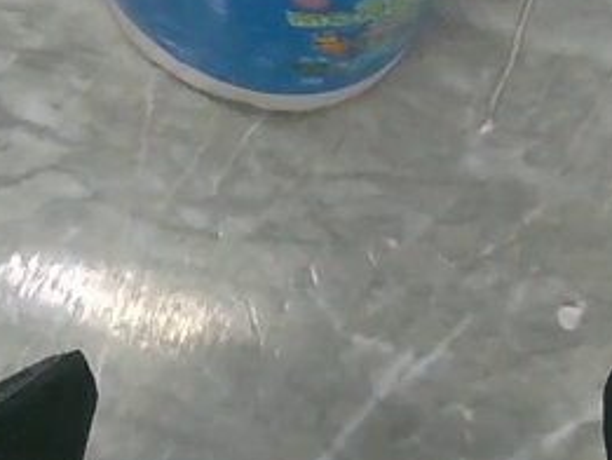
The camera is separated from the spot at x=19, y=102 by 28.9cm.
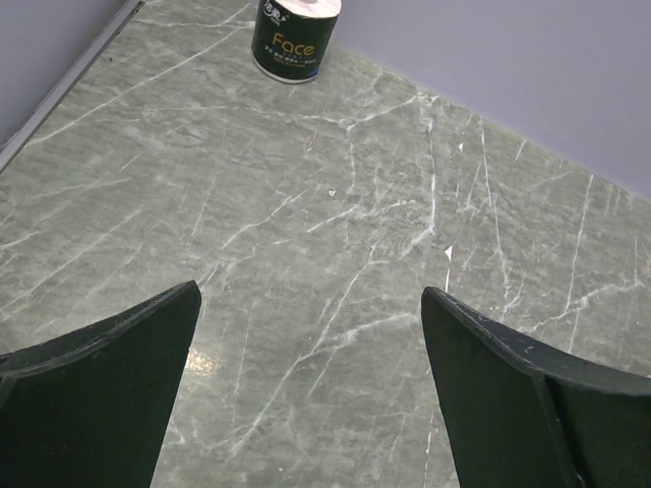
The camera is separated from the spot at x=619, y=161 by 69.3cm.
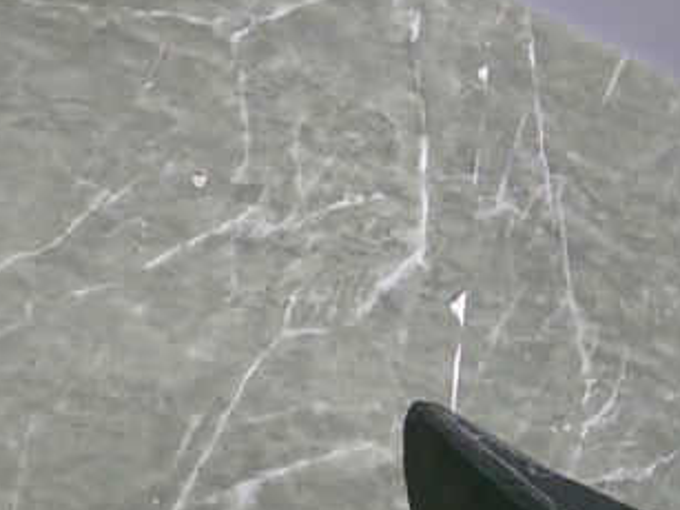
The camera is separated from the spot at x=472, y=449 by 12.0cm.
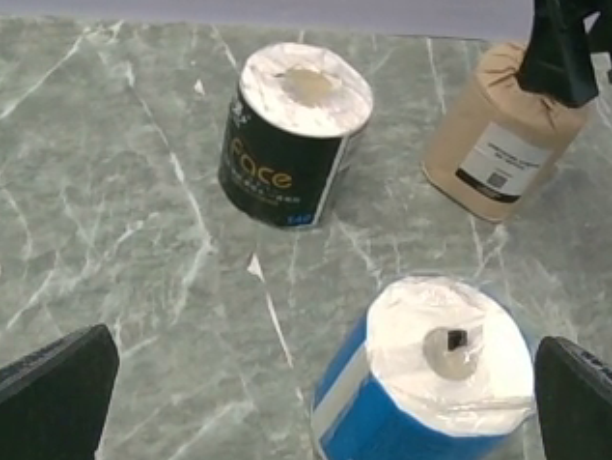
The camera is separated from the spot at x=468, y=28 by 84.9cm.
